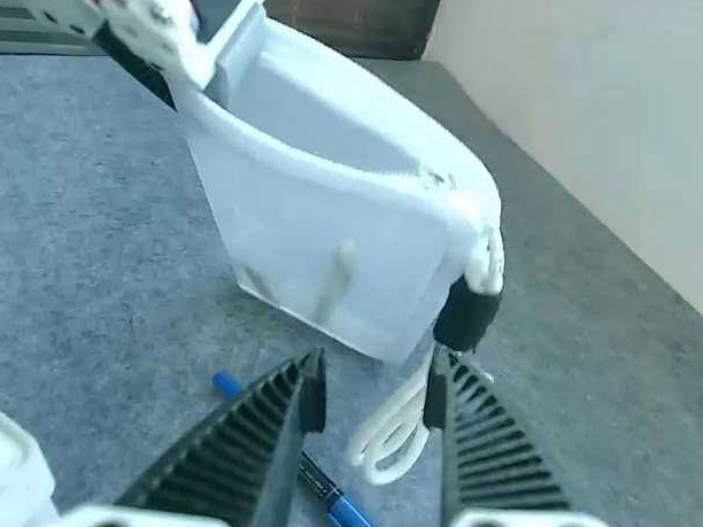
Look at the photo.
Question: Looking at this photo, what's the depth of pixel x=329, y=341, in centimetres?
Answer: 33.9 centimetres

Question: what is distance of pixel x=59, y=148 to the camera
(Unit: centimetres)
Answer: 41.1 centimetres

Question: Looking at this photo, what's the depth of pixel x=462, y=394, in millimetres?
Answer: 108 millimetres

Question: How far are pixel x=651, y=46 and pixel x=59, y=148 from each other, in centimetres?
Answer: 51.6 centimetres

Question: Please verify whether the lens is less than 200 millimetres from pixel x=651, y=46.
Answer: no

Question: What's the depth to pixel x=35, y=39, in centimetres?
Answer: 50.6 centimetres

